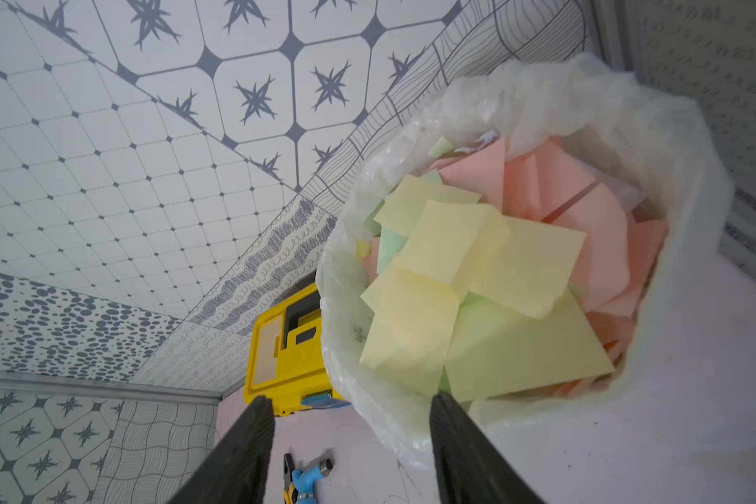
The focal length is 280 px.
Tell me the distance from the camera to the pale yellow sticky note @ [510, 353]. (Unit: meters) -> 0.154 meters
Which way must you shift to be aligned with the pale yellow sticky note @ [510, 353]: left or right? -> right
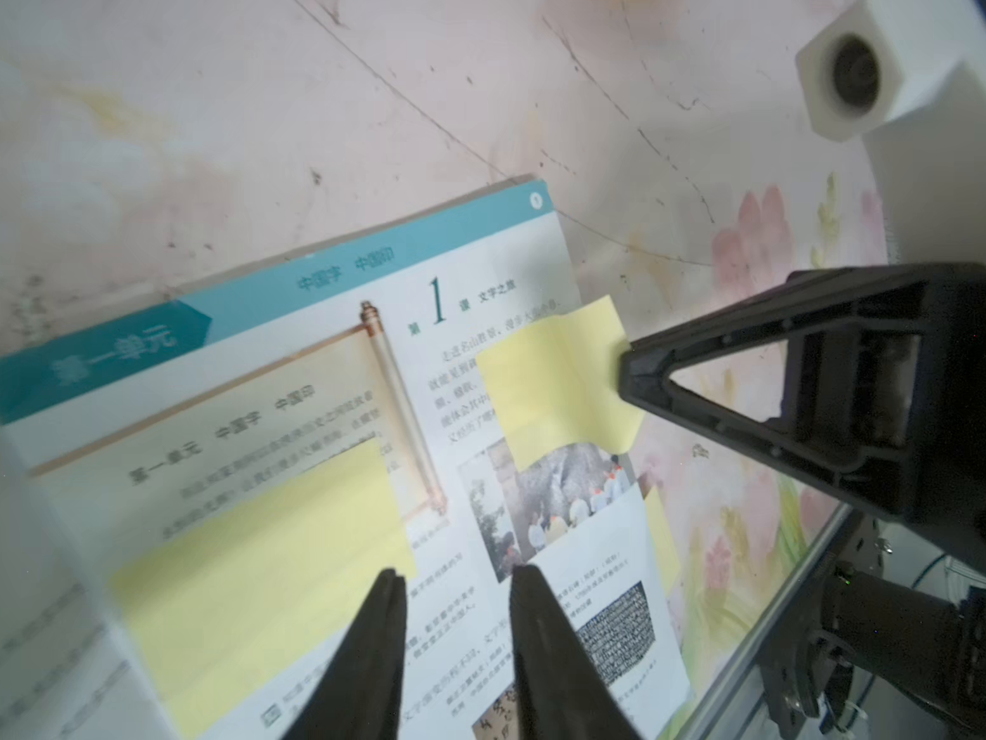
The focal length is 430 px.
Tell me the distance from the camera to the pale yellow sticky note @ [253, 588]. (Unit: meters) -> 0.125 meters
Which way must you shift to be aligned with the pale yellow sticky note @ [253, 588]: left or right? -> left
